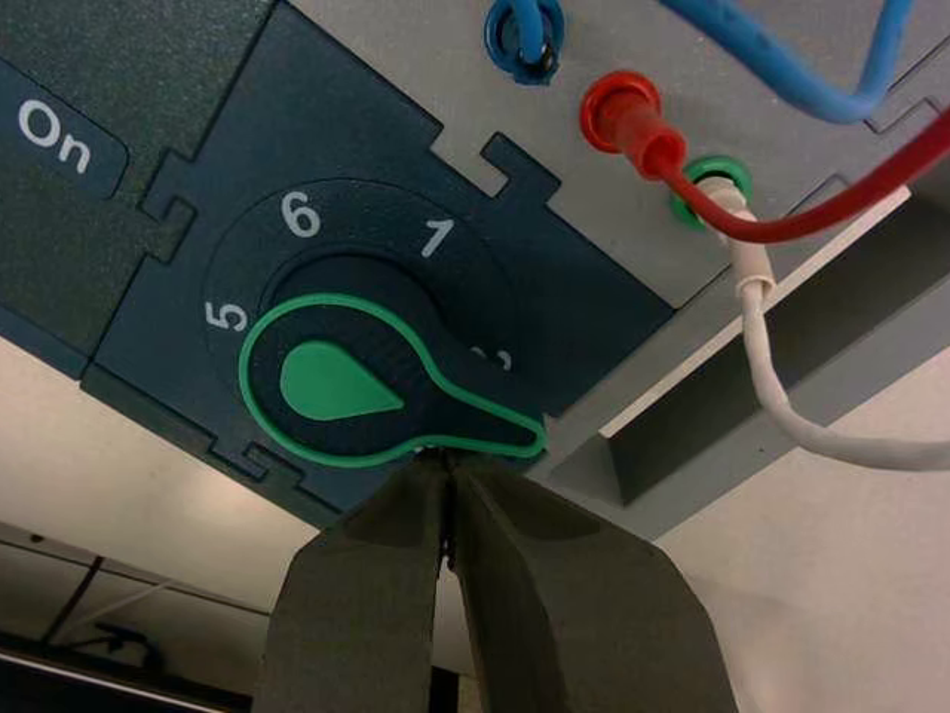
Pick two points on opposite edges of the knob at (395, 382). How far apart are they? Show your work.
Real span ~ 3.9 cm
Opposite edges: (317, 461), (447, 331)
Apparent span = sqrt((447 - 317)**2 + (461 - 331)**2) = 184 px
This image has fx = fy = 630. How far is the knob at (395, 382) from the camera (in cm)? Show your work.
Depth = focal length * real span / apparent span = 630 * 3.9 / 184 = 13.4 cm
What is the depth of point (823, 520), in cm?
26.4
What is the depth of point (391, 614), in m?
0.07
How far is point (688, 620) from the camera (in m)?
0.07
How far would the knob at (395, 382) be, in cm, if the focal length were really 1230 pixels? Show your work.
Depth = focal length * real span / apparent span = 1230 * 3.9 / 184 = 26.1 cm
